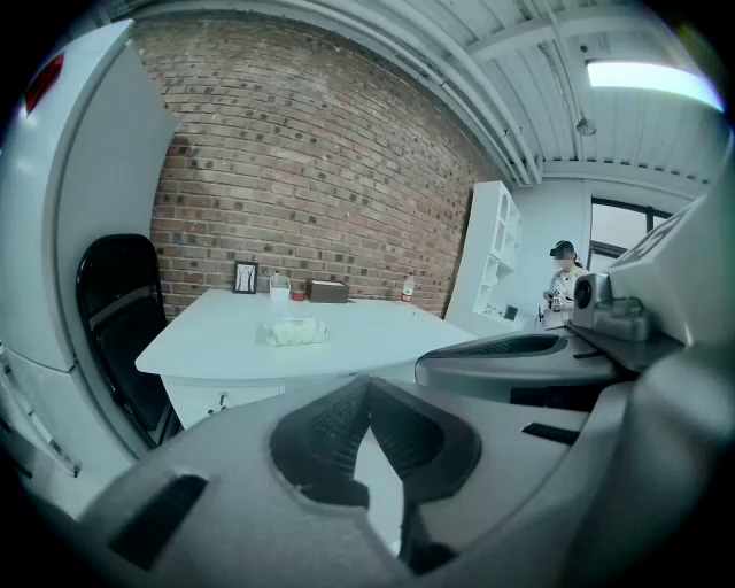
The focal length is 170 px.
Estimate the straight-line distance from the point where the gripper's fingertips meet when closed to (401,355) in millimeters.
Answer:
439

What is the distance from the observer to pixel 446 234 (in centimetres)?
134.6

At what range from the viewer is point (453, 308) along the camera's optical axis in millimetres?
1457

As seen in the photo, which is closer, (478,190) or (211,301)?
(211,301)

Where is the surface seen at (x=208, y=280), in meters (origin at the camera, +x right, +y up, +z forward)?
(-0.753, 0.052, 0.656)

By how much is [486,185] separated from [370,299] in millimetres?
1437

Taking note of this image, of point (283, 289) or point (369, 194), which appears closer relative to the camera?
point (283, 289)

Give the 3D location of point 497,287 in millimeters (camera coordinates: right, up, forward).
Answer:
(1453, 44, 1657)

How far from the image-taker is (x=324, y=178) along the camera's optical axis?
79.5 cm

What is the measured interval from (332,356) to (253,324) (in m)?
0.285

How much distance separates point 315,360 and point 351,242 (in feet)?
2.374

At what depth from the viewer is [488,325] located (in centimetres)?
120.3

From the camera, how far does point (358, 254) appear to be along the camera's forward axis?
3.322 ft

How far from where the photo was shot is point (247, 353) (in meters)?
0.360

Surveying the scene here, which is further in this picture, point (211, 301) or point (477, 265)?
point (477, 265)

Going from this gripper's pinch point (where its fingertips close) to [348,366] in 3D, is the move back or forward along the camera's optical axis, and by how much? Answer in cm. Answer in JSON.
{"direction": "forward", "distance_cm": 30.1}

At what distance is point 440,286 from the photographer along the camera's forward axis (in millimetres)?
1474

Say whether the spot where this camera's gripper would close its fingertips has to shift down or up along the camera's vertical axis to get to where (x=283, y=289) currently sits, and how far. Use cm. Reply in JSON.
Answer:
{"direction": "up", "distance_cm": 6.1}

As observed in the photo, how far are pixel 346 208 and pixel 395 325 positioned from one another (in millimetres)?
671

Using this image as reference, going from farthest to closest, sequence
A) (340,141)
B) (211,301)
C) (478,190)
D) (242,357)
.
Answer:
1. (478,190)
2. (340,141)
3. (211,301)
4. (242,357)

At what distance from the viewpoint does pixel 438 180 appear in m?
1.160

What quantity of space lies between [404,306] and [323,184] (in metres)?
0.868

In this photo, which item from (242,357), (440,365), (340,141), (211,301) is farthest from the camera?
(340,141)

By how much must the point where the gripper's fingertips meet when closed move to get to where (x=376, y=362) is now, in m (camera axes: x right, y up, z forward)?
(0.017, -0.140, 0.343)

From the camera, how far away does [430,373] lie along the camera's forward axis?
9.1 centimetres

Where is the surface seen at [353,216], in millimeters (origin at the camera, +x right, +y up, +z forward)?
(-77, 425, 929)

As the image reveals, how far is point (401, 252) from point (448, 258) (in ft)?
1.835
